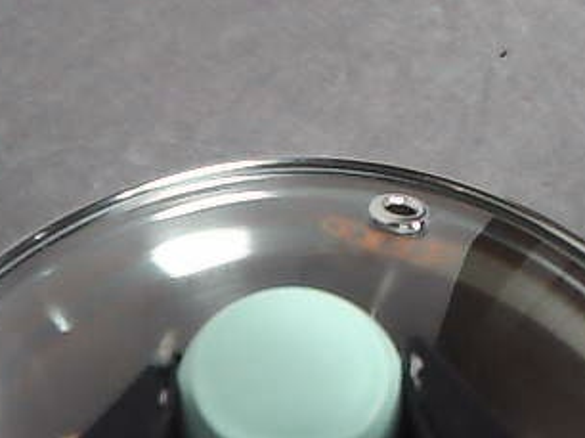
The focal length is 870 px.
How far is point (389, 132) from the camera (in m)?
0.407
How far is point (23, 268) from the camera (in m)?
0.177
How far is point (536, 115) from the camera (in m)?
0.411
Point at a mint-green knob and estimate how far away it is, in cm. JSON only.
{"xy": [293, 385], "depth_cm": 10.9}
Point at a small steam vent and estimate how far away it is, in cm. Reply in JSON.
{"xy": [394, 211], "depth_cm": 18.8}
